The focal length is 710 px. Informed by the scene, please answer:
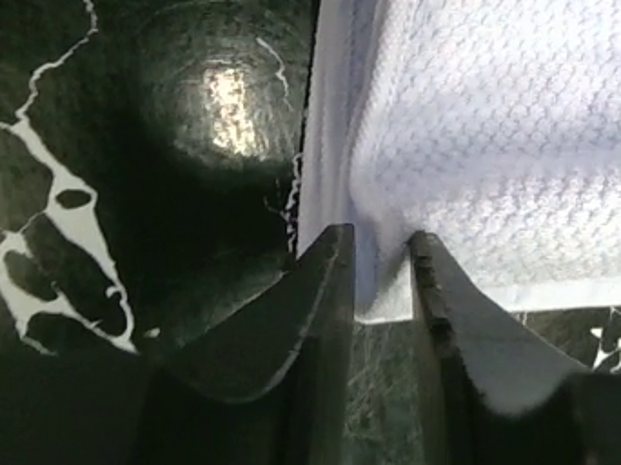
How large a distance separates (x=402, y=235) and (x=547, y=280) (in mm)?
44

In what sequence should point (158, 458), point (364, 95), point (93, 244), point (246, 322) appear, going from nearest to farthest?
1. point (158, 458)
2. point (246, 322)
3. point (364, 95)
4. point (93, 244)

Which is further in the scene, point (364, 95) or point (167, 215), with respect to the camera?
point (167, 215)

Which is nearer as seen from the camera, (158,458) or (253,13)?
(158,458)

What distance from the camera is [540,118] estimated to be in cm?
16.5

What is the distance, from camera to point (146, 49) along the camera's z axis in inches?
6.42

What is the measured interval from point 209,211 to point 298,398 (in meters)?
0.09

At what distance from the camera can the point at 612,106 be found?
0.17 m

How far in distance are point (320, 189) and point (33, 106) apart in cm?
6.6

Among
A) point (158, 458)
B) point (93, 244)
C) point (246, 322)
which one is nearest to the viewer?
point (158, 458)

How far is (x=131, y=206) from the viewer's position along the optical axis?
0.17m

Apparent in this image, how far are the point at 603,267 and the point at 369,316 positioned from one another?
0.187 feet

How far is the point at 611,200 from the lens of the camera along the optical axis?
0.502ft

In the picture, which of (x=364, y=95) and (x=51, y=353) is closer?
(x=364, y=95)

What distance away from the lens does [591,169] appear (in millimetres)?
155

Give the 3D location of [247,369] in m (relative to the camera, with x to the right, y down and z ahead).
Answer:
(-0.006, 0.015, 0.079)

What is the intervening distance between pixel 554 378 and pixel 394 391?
0.13 meters

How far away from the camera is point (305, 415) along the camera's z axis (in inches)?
3.90

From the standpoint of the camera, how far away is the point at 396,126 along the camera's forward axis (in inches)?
6.15

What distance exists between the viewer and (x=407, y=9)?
0.14 meters

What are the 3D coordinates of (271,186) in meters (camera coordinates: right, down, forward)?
(-0.009, -0.012, 0.179)

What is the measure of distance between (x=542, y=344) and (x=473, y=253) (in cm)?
6.5

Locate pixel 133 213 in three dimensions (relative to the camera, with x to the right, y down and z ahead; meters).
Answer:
(-0.041, -0.005, 0.171)
